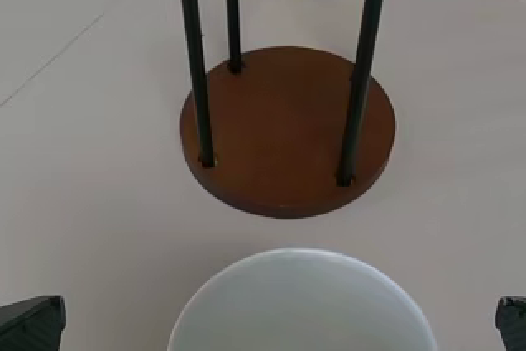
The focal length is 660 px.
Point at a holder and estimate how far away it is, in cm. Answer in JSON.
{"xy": [278, 100], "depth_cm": 32.9}
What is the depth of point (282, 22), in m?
0.366
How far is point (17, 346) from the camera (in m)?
0.084
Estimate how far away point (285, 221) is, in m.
0.299
